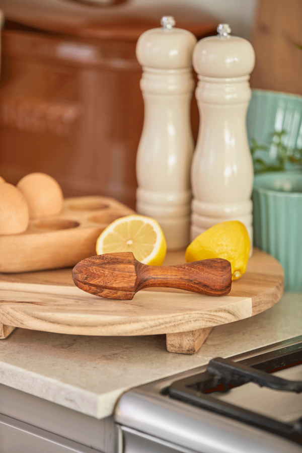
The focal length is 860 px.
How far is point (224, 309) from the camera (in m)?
0.768
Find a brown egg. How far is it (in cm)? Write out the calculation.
Position in the image: (41, 195)
Edges: (26, 174), (56, 214)
Apparent size = √((56 - 26)² + (214 - 174)²) = 50 px
Real size ≈ 5.1 cm
Distance from the camera = focal length × real size / apparent size = 860 × 5.1 / 50 = 87.7 cm
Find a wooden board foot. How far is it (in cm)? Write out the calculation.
Position in the image: (186, 341)
Edges: (166, 346), (212, 327)
Apparent size = √((212 - 166)² + (346 - 327)²) = 50 px
Real size ≈ 4.4 cm
Distance from the camera = focal length × real size / apparent size = 860 × 4.4 / 50 = 75.7 cm
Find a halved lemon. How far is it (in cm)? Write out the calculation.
Position in the image: (134, 239)
Edges: (100, 233), (166, 244)
Apparent size = √((166 - 100)² + (244 - 233)²) = 67 px
Real size ≈ 6.5 cm
Distance from the camera = focal length × real size / apparent size = 860 × 6.5 / 67 = 83.4 cm
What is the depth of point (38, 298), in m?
0.787
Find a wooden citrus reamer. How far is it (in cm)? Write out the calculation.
Position in the image: (146, 276)
Edges: (72, 275), (231, 278)
Apparent size = √((231 - 72)² + (278 - 275)²) = 159 px
Real size ≈ 14.2 cm
Distance from the camera = focal length × real size / apparent size = 860 × 14.2 / 159 = 76.8 cm
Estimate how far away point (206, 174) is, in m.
0.886
